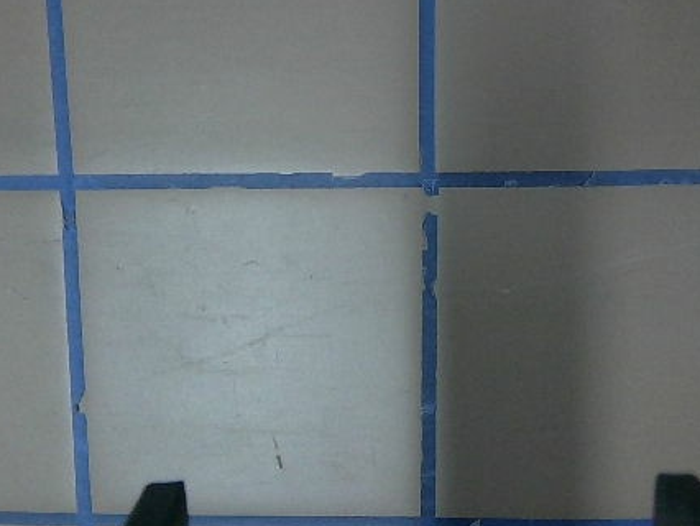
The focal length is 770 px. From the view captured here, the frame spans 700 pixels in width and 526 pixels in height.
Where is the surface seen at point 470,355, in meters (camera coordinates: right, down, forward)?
(0.081, 0.062, 0.517)

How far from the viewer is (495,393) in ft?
1.710

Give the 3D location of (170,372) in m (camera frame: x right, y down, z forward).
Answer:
(-0.122, 0.074, 0.531)

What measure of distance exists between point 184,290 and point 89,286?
64 mm

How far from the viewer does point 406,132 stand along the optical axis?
0.487 metres

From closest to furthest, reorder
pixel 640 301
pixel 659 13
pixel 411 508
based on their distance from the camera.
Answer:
pixel 659 13, pixel 640 301, pixel 411 508

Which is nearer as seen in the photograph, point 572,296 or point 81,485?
point 572,296

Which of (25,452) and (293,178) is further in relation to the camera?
(25,452)

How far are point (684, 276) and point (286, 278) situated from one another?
0.260m

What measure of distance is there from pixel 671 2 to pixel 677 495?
411 mm

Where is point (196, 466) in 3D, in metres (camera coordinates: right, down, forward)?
(-0.106, 0.140, 0.544)

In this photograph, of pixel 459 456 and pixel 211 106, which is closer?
pixel 211 106

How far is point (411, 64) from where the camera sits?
18.78 inches

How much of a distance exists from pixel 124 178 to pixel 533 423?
318 millimetres

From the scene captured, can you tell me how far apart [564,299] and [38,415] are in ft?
1.204

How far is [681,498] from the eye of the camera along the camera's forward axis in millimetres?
128

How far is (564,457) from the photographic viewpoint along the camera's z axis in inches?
20.80

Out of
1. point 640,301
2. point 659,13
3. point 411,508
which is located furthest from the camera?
point 411,508

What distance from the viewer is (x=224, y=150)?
0.495m

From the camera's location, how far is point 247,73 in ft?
1.586

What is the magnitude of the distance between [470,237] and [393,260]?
53 mm

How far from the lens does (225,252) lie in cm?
51.0

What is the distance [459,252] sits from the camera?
1.647 feet
